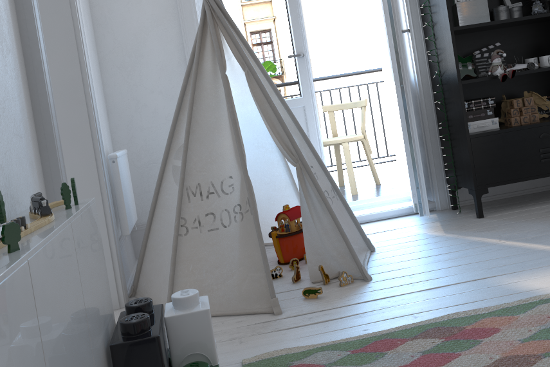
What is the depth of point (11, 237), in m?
0.895
